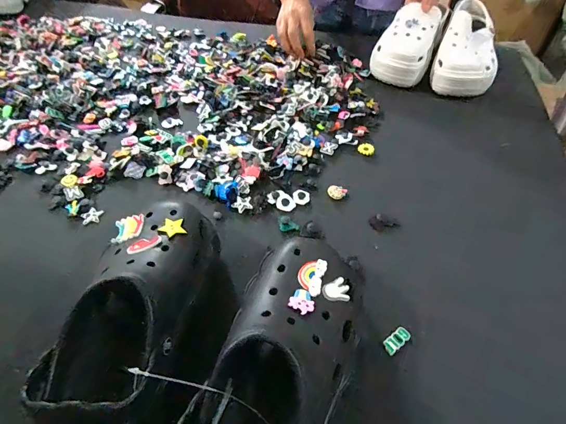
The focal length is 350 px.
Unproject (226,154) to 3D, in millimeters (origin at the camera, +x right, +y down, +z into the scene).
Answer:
(-84, -86, 514)

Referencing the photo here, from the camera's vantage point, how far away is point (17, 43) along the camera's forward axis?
0.767 m

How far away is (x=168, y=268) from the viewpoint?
0.307 m

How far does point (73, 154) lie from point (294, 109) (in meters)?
0.365

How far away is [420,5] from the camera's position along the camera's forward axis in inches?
25.91

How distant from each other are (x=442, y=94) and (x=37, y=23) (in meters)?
0.952

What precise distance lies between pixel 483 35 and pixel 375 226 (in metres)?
0.510

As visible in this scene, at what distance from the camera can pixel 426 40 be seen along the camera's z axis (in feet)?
2.138

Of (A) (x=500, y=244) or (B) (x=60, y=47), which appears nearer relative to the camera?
(A) (x=500, y=244)

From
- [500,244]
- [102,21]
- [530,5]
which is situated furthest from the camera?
[530,5]

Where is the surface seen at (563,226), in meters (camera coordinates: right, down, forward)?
(0.361, 0.019, 0.445)

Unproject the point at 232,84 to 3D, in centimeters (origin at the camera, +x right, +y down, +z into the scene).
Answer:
(-9.7, -24.3, 65.8)

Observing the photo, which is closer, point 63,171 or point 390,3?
point 63,171

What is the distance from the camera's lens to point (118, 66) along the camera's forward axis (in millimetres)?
719

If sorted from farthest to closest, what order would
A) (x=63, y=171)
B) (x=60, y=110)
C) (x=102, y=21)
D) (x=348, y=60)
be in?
(x=102, y=21) → (x=348, y=60) → (x=60, y=110) → (x=63, y=171)

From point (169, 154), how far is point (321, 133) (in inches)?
9.51

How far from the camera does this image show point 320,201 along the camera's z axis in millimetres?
481

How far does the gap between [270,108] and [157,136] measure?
0.646ft

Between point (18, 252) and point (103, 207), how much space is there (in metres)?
0.109

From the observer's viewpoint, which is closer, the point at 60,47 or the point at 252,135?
the point at 252,135

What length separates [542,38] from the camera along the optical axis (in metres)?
2.196

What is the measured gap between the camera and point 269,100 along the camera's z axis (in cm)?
62.1

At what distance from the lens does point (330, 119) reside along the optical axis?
0.594 metres
